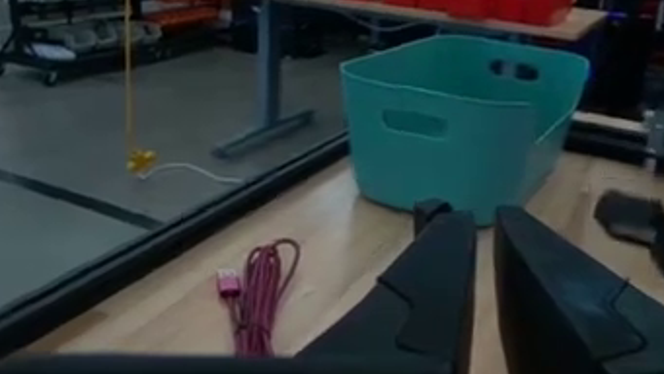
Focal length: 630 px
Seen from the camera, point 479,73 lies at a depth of 73 centimetres.
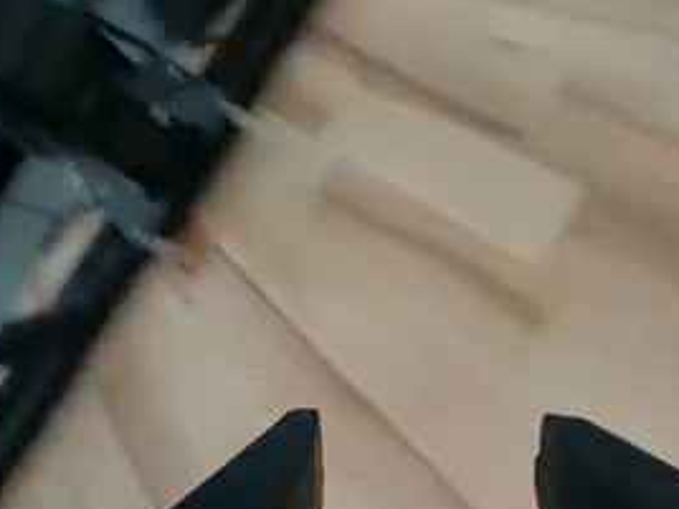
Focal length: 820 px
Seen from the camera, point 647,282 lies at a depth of 31 centimetres.
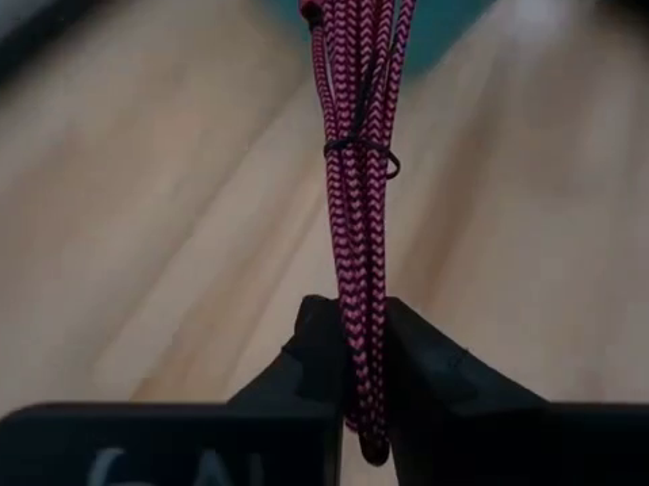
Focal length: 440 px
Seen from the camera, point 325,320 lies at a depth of 9 centimetres.
